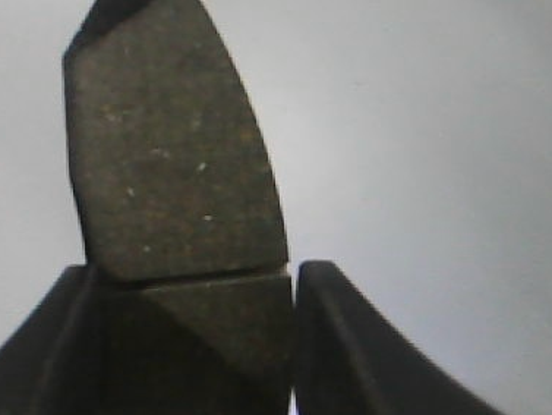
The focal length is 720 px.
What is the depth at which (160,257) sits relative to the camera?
0.117 meters

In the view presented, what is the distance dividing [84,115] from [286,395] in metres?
0.057

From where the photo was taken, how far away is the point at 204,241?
118 mm

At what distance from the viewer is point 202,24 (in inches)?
4.83

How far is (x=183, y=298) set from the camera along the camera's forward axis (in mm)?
117

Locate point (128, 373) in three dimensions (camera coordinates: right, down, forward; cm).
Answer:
(-2.4, 2.6, 11.7)

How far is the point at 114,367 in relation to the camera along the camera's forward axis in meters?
0.116

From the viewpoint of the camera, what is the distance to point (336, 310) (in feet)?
0.333

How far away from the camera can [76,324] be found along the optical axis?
0.099 m

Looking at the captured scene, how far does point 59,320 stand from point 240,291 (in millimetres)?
31

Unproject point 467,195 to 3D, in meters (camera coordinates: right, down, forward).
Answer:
(0.315, -0.022, 1.244)

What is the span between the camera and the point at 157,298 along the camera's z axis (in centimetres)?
11.6

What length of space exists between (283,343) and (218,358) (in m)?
0.011

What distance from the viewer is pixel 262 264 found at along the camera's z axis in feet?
0.392

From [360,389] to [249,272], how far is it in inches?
1.48

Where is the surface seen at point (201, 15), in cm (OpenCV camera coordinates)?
(-1.3, -3.4, 12.3)

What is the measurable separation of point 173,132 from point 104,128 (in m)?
0.011

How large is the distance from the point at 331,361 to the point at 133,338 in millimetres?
34
